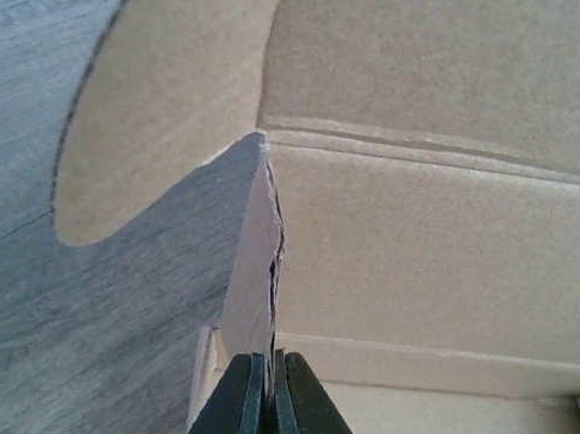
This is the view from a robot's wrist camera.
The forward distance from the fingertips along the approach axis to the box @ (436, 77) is 0.007 meters.
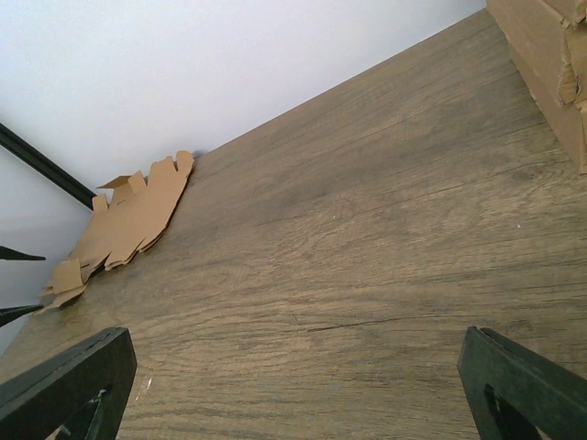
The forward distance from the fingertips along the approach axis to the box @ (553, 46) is 0.148 meters.
